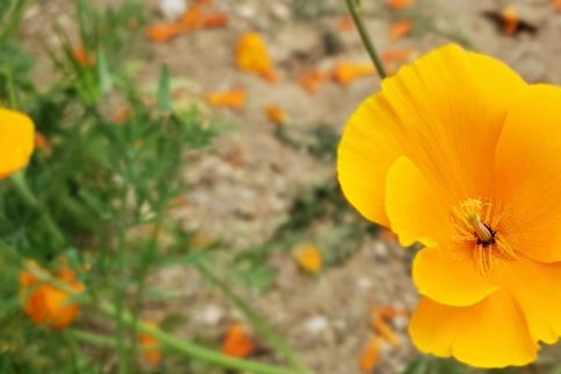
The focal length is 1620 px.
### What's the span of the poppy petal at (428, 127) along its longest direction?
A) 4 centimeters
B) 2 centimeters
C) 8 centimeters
A

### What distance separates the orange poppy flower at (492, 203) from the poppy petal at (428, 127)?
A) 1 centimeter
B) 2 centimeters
B

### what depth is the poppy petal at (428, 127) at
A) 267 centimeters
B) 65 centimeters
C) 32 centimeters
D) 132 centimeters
C

